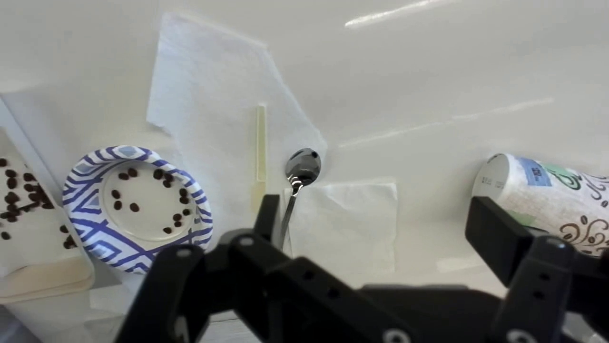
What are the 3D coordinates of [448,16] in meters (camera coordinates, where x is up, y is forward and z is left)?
(0.137, 0.304, -0.123)

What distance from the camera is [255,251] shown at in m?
0.110

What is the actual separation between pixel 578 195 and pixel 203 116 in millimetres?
351

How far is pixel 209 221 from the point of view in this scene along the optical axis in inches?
14.12

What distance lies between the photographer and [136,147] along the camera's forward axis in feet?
1.081

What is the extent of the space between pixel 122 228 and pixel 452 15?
1.322 ft

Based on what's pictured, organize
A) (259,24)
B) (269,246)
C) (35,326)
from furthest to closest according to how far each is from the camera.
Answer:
(35,326) > (259,24) > (269,246)

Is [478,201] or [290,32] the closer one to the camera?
[478,201]

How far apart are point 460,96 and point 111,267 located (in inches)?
16.93

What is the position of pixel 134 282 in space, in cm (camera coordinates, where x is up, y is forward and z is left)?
(-13.2, 42.2, 20.8)

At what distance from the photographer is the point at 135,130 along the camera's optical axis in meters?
0.354

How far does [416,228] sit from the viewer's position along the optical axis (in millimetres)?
399

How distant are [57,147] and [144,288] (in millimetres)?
353

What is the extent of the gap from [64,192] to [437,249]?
407 mm

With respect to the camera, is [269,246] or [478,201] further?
[478,201]

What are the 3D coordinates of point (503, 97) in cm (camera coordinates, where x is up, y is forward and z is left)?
(7.2, 33.4, -18.7)

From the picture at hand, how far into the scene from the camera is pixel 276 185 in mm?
377

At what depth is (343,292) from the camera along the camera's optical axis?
0.085 metres

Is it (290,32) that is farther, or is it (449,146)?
(449,146)

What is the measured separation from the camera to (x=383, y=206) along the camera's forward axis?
38.6 cm

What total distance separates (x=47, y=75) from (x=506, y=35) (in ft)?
1.398

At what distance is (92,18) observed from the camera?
12.23 inches

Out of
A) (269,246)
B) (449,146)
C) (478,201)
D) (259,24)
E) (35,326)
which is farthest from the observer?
(35,326)
